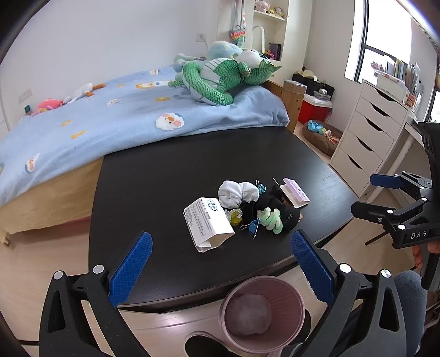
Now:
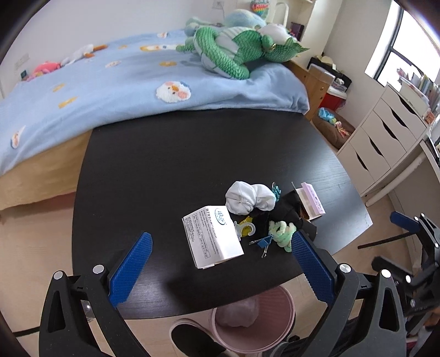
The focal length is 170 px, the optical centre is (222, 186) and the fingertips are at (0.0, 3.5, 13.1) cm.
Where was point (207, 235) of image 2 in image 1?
[202, 219]
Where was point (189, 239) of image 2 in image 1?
[189, 225]
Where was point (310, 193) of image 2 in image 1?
[293, 187]
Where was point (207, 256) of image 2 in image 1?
[203, 234]
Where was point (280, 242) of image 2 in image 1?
[268, 225]
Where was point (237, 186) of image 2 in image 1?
[225, 183]
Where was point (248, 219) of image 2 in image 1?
[237, 208]
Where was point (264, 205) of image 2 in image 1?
[250, 198]
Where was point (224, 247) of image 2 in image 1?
[216, 225]
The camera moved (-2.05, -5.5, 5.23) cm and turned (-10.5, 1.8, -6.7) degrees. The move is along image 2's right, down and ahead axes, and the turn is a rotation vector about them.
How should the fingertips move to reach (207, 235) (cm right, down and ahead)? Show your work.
Same point in image 1: (202, 219)
Lens distortion: small
With the camera's turn undone = (202, 219) rotated by (10.5, -1.8, 6.7) degrees = (195, 185)
Shift in y = 185 − 235 = -50 px
Pixels from centre = 185 − 186 = -1 px
Depth = (focal length × move down − pixels from centre × move ahead) / shift = (170 × (-5.5) − (-1) × 5.23) / (-50) = (-935 − (-5.23)) / (-50) = -929.77 / (-50) = 18.6 cm
Right of the camera ≈ -1.7 cm
Down from the camera ≈ 5.7 cm
From the fingertips = (right, down, depth) − fingertips = (-1.7, 5.7, 18.6) − (0.0, 3.5, 13.1) = (-1.7, 2.2, 5.5) cm
If I closed now, would that point be between the fingertips? no
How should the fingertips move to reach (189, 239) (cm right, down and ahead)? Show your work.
Same point in image 1: (189, 225)
Lens distortion: small
With the camera's turn undone = (189, 225) rotated by (10.5, -1.8, 6.7) degrees = (182, 189)
Shift in y = 189 − 239 = -50 px
Pixels from centre = 189 − 186 = 3 px
Depth = (focal length × move down − pixels from centre × move ahead) / shift = (170 × (-5.5) − 3 × 5.23) / (-50) = (-935 − 15.69) / (-50) = -950.69 / (-50) = 19.0 cm
Right of the camera ≈ -3.8 cm
Down from the camera ≈ 6.3 cm
From the fingertips = (right, down, depth) − fingertips = (-3.8, 6.3, 19.0) − (0.0, 3.5, 13.1) = (-3.8, 2.8, 5.9) cm
If I closed now, would that point be between the fingertips? no
